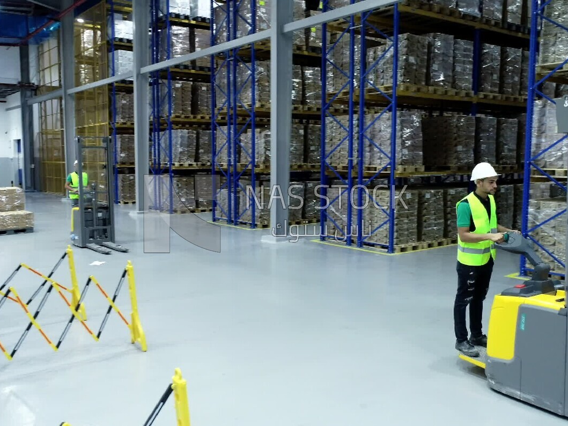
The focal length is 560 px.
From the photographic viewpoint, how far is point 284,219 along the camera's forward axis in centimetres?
1127

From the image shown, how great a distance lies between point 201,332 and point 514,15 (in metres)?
9.47

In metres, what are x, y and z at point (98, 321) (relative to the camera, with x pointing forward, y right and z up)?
(6.09, -2.01, -1.17)

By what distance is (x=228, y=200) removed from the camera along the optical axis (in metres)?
13.8

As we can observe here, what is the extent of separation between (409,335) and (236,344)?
5.62 ft

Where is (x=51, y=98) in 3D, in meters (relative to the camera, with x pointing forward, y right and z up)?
(23.59, -9.76, 4.79)

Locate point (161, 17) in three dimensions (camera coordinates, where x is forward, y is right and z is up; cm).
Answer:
(1647, -360, 572)

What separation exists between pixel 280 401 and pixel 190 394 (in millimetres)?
689

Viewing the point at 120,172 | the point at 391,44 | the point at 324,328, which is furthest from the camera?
the point at 120,172

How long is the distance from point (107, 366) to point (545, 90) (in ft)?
31.2

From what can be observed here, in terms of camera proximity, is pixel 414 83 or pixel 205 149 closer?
pixel 414 83

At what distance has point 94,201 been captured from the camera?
1079cm

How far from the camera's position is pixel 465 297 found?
4.64 m

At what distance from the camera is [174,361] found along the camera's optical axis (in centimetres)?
490

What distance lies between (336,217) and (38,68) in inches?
819

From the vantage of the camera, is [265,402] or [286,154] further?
[286,154]

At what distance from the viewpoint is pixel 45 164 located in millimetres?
25714

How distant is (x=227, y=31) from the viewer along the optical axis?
1344cm

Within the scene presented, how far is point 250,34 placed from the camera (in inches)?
474

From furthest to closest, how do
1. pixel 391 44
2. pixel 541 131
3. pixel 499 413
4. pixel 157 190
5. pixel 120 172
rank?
pixel 120 172 → pixel 157 190 → pixel 391 44 → pixel 541 131 → pixel 499 413

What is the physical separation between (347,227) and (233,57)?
515 cm

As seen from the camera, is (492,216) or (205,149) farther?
(205,149)

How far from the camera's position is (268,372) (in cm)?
465
